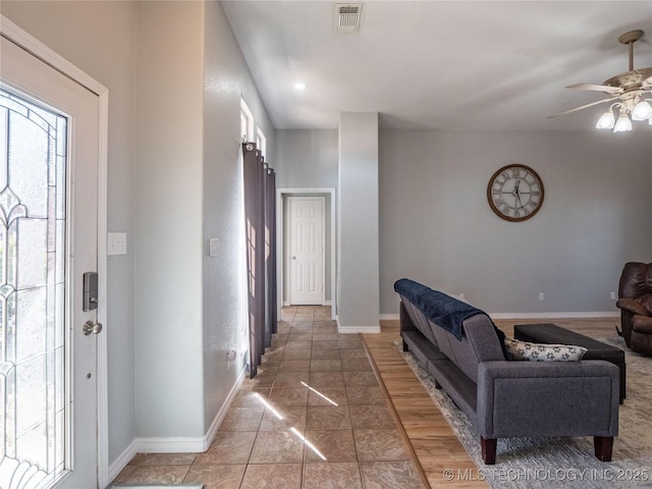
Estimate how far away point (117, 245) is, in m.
1.702
